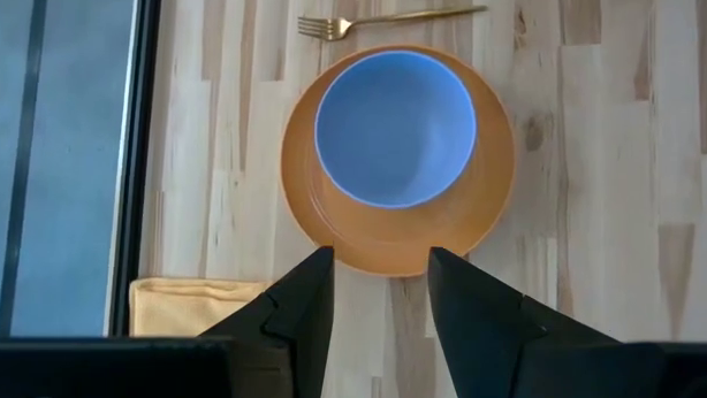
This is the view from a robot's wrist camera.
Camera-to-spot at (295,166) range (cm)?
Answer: 43.4 centimeters
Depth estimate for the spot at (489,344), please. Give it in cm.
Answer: 7.0 centimeters
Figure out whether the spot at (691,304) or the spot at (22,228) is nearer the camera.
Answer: The spot at (691,304)
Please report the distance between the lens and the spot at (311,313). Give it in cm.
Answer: 7.0 centimeters
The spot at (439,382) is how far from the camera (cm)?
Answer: 39.5 centimeters
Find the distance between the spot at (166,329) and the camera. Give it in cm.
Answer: 43.6 centimeters
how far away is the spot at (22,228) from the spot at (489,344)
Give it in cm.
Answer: 206.0 centimeters
